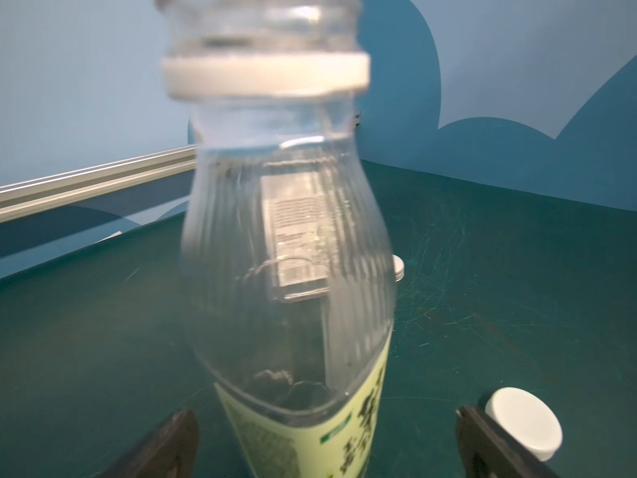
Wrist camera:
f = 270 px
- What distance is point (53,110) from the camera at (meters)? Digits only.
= 0.35
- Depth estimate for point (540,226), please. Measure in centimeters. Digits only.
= 37
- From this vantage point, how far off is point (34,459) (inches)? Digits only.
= 6
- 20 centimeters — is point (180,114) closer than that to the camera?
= no
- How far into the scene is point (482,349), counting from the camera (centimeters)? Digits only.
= 21
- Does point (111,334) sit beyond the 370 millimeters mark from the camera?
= no
